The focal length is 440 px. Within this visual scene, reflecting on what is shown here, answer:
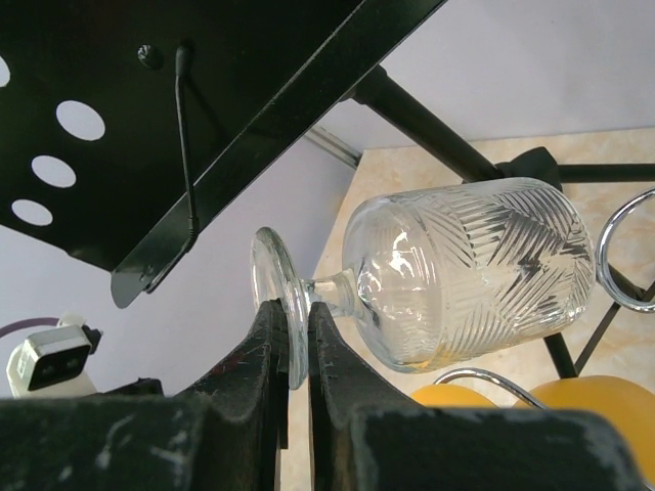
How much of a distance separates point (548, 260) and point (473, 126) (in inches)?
22.84

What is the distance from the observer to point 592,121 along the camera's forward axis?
0.55m

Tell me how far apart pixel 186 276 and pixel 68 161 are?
64.1 cm

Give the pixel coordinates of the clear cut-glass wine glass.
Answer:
(471, 270)

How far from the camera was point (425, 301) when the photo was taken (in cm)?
13.8

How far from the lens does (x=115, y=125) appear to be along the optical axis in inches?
8.11

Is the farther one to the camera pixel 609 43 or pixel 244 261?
pixel 244 261

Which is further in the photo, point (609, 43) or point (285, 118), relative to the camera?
point (609, 43)

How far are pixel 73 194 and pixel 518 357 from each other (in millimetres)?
493

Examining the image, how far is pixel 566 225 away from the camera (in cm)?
15.4

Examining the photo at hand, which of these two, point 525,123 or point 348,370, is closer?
point 348,370

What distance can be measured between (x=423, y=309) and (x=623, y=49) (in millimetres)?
439

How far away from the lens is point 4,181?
0.23 metres

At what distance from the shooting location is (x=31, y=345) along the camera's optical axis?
1.043 feet

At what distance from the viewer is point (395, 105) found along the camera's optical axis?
0.789 feet

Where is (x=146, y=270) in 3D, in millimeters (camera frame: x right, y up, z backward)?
(-107, -15, -257)

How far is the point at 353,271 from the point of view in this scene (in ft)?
0.51

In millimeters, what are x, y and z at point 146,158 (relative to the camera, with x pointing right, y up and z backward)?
(-92, 44, -221)
